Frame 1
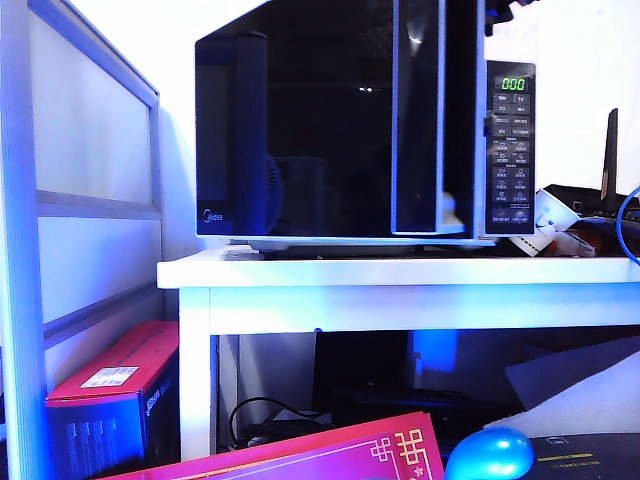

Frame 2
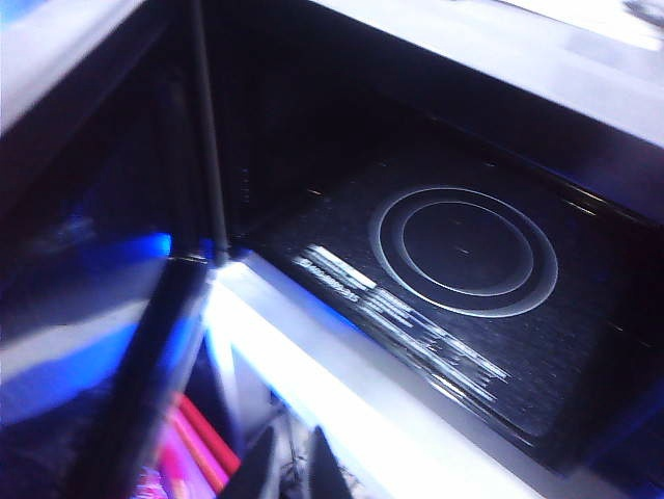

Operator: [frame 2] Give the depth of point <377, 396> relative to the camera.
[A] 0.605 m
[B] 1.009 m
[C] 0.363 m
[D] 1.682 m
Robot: C
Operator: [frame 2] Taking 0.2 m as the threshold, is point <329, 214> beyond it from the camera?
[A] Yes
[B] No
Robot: A
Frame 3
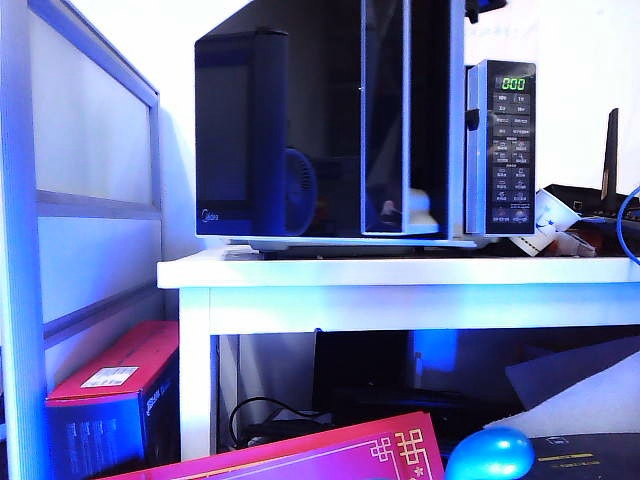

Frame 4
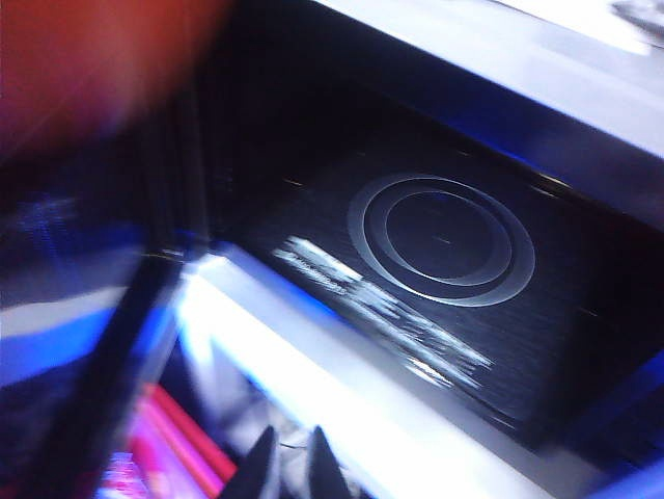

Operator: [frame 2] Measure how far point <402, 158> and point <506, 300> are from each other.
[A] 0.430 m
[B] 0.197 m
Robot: B
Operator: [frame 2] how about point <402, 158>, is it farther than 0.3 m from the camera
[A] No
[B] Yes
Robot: B
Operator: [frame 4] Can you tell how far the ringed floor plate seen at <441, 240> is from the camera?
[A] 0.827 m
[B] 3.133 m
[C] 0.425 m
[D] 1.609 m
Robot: C
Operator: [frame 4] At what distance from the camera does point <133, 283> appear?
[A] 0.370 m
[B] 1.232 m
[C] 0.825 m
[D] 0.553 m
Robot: A
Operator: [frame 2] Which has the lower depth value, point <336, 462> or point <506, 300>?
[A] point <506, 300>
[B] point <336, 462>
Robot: B
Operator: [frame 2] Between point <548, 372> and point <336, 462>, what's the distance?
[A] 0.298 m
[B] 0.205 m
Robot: A
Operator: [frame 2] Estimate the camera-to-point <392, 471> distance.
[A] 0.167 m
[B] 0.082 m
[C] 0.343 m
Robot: C
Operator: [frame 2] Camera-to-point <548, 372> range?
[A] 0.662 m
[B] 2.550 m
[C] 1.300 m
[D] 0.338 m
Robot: D
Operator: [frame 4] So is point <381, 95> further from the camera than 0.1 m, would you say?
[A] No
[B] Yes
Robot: B
